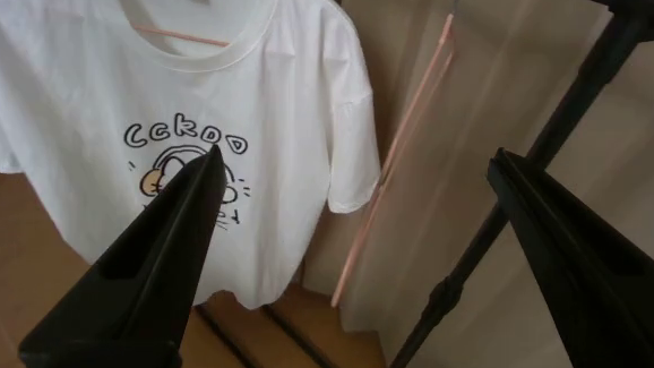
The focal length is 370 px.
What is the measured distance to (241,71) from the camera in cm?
51.2

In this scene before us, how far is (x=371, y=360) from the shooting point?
1212 millimetres

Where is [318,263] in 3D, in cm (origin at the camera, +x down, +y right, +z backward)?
(26.3, -2.8, -120.7)

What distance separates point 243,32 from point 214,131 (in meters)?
0.16

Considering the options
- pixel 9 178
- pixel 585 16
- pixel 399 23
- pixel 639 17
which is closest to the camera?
pixel 639 17

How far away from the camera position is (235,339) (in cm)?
120.9

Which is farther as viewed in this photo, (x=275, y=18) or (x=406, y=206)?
(x=406, y=206)

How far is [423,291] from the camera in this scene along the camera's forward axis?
0.93m

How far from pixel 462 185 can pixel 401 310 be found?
0.52m

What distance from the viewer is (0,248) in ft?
4.23

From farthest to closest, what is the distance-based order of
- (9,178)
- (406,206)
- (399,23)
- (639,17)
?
1. (9,178)
2. (406,206)
3. (399,23)
4. (639,17)

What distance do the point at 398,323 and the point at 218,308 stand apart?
0.62 metres

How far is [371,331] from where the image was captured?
128.5cm

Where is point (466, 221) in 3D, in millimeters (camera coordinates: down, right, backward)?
(75, 279, -718)

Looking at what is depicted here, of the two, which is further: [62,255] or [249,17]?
[62,255]

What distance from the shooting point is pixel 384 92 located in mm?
720

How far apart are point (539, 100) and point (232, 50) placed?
44.2cm

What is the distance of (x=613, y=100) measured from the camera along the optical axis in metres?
0.45

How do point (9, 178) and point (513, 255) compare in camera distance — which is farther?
point (9, 178)

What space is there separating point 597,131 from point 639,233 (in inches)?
6.30

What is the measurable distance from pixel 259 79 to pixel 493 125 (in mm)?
384

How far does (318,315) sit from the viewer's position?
4.283 ft

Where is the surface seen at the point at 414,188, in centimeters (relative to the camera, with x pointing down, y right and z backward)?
(1.0, 19.4, -79.9)
